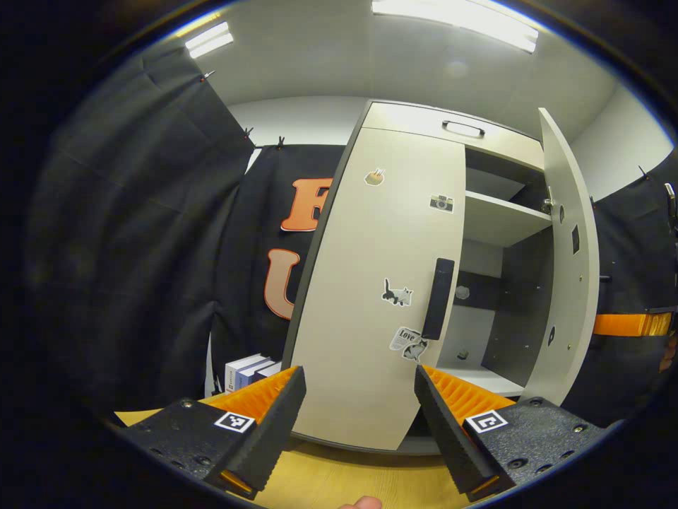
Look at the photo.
camera-to-handle at (x=463, y=128) distance (cm) = 44.0
camera-to-spot at pixel (x=376, y=153) distance (cm) = 45.2
camera-to-shelf at (x=501, y=222) distance (cm) = 45.5
camera-to-spot at pixel (x=284, y=260) distance (cm) = 102.4
camera-to-spot at pixel (x=338, y=107) distance (cm) = 172.9
